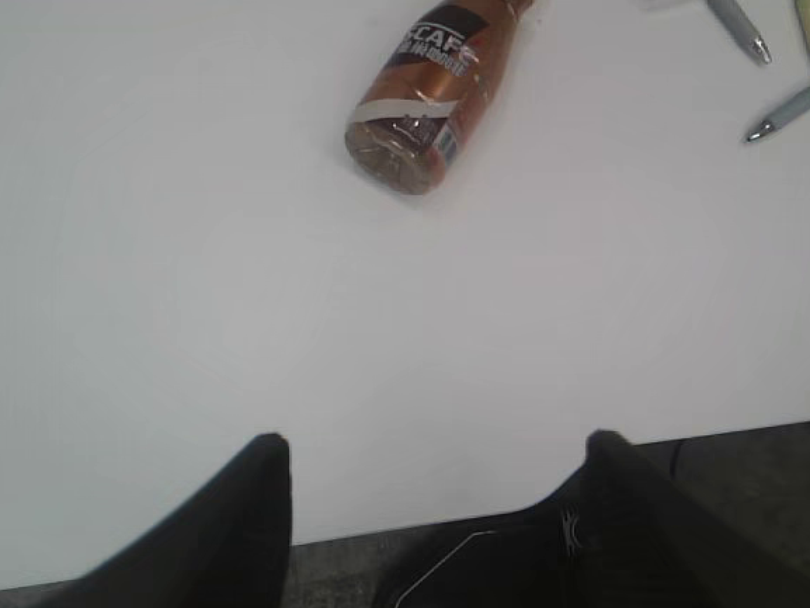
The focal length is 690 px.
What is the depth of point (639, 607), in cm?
9.2
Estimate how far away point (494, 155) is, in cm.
40.3
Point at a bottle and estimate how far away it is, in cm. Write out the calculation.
Pixel: (414, 120)
Edge pixels: (400, 45), (489, 103)
Span in the image = sqrt((489 - 400)^2 + (103 - 45)^2) = 106 px
True span ≈ 5.5 cm
Depth = focal length * true span / span in the image = 690 * 5.5 / 106 = 35.8 cm
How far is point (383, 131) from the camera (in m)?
0.339
